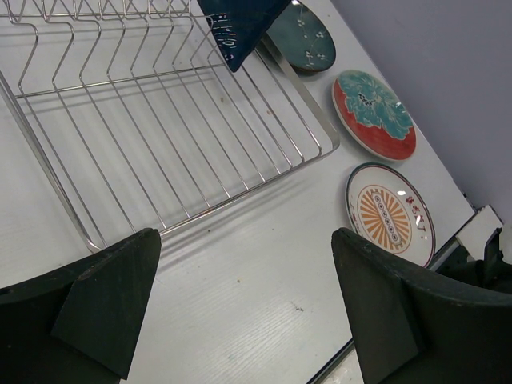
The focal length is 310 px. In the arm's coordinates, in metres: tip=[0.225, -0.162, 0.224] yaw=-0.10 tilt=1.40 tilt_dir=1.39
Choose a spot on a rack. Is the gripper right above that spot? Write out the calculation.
Rack: at (141, 128)
Spot straight below the gripper: (160, 302)
Error right in the picture ≈ -0.054 m
Error up in the picture ≈ 0.208 m
Picture right, in the arm's axes = (cos(yaw), sin(yaw)) = (cos(-0.10), sin(-0.10)) = (0.995, -0.100)
Picture up, in the arm's axes = (-sin(yaw), cos(yaw)) = (0.100, 0.995)
Move = error right · picture right + error up · picture up = -0.054 · (0.995, -0.100) + 0.208 · (0.100, 0.995) = (-0.033, 0.212) m
New position = tip + move = (0.225, -0.162) + (-0.033, 0.212) = (0.192, 0.050) m
Length of the move = √((-0.033)² + 0.212²) = 0.215 m
Lined up (within 0.02 m)? 0.215 ≥ 0.02, so no
